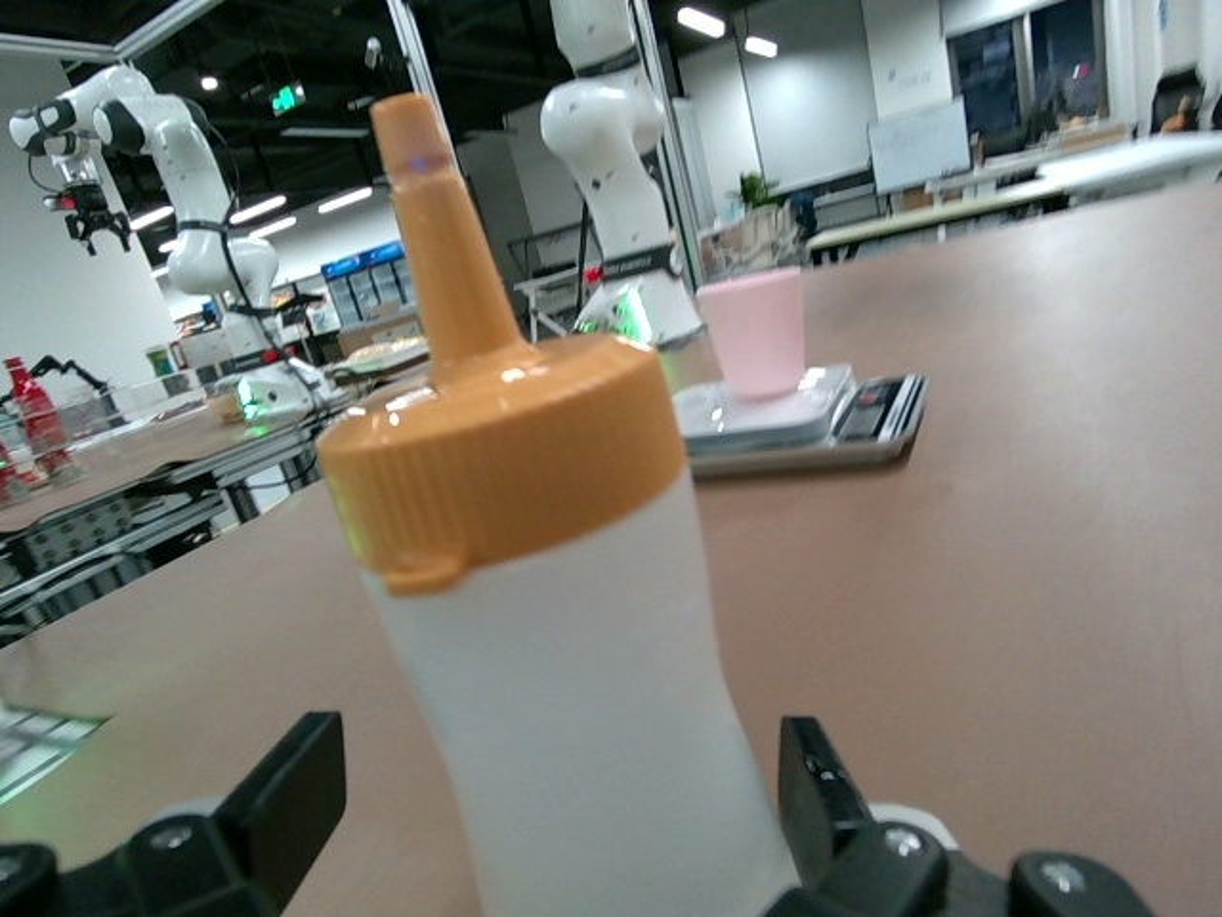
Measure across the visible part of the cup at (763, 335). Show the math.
Actual size ≈ 6.5 cm
Opposite edges: (712, 346), (802, 328)
Size in the image = √((802 − 712)² + (346 − 328)²) = 92 px
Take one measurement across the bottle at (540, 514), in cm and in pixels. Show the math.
Actual size ≈ 5.8 cm
Opposite edges: (362, 563), (688, 475)
Size in the image = √((688 − 362)² + (563 − 475)²) = 338 px
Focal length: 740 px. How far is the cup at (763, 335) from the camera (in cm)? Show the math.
Distance = focal length × actual size / size in the image = 740 × 6.5 / 92 = 52.3 cm
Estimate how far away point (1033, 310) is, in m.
0.746
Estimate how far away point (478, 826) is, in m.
0.144
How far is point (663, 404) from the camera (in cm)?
12.8
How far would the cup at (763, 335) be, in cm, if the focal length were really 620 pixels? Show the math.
Distance = focal length × actual size / size in the image = 620 × 6.5 / 92 = 43.8 cm
